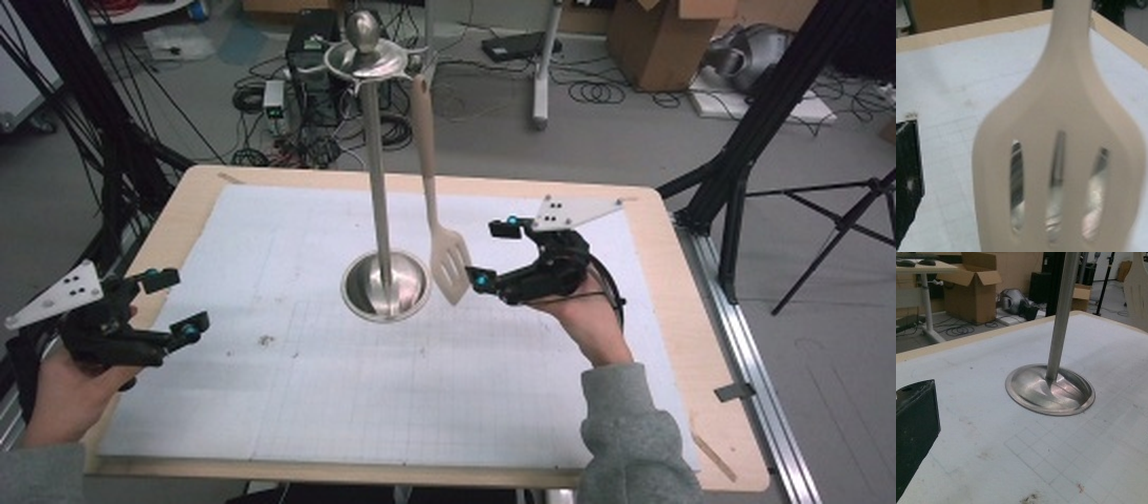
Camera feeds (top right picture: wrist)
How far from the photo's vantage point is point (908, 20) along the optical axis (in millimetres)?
2034

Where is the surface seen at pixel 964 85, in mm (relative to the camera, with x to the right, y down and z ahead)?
(-80, -55, 481)

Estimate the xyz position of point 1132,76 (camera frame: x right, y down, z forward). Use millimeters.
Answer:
(156, -70, 495)

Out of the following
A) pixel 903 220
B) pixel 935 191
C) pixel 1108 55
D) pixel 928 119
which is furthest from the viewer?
pixel 1108 55

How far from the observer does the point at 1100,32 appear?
63.6 centimetres

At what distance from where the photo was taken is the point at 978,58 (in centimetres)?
54.1

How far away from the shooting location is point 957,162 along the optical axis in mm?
368

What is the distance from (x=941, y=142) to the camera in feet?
1.290

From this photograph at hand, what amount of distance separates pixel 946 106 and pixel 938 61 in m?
0.120

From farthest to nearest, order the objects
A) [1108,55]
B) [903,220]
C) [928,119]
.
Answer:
[1108,55]
[928,119]
[903,220]

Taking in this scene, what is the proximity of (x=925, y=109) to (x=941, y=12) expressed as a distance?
1.669 meters

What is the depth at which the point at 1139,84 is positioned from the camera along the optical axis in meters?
0.481

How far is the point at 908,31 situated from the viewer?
202.7 centimetres

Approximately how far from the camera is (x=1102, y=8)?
54.59 inches

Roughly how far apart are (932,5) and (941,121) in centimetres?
168.4

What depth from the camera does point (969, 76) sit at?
500 mm

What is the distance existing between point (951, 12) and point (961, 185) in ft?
5.919

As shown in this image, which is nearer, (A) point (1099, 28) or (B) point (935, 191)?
(B) point (935, 191)

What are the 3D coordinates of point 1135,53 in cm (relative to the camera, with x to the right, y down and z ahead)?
(18.7, -11.9, 57.6)

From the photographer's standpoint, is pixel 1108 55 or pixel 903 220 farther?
pixel 1108 55

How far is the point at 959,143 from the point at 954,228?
11.1 centimetres
